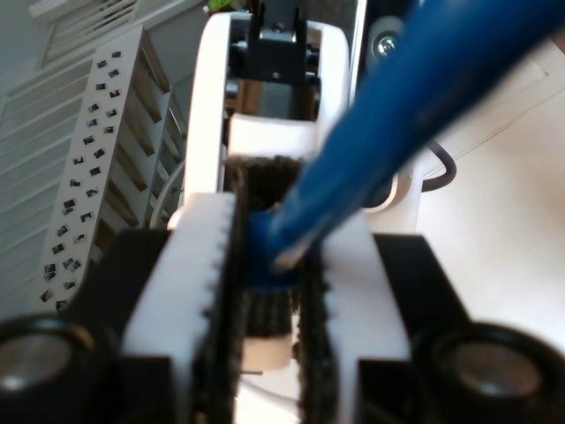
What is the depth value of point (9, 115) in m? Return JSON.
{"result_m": 3.25}
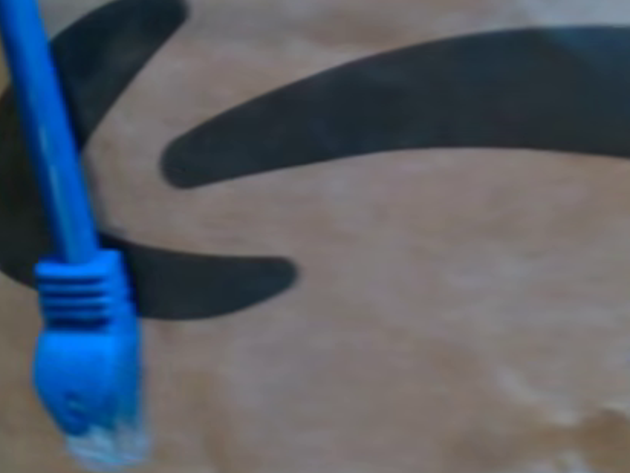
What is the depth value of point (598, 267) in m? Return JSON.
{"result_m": 0.16}
